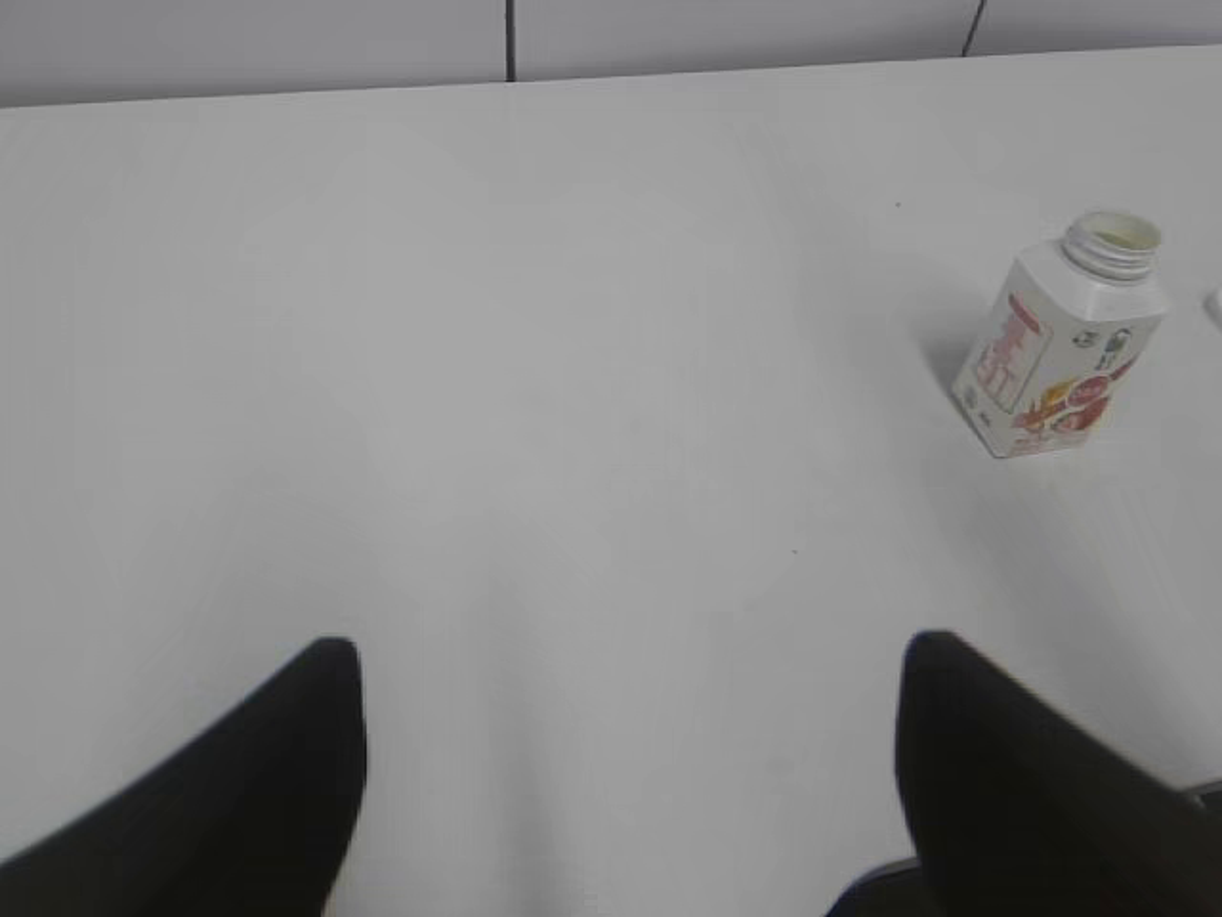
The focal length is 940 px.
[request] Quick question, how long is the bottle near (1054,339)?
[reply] My estimate is 0.125 meters.
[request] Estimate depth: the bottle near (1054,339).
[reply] Approximately 0.422 meters.
